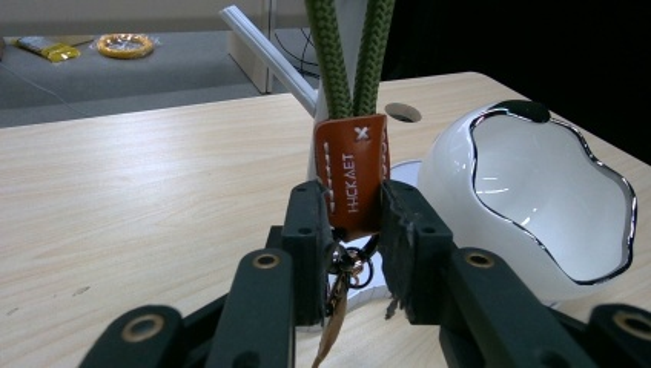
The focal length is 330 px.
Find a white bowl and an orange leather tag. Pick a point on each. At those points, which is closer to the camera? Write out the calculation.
White bowl: pixel (532, 203), depth ≈ 27.0 cm
Orange leather tag: pixel (350, 140), depth ≈ 9.8 cm
Depths: 9.8 < 27.0
Closer to the camera: orange leather tag
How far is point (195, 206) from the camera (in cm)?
26.6
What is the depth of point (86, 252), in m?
0.221
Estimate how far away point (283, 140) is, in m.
0.351
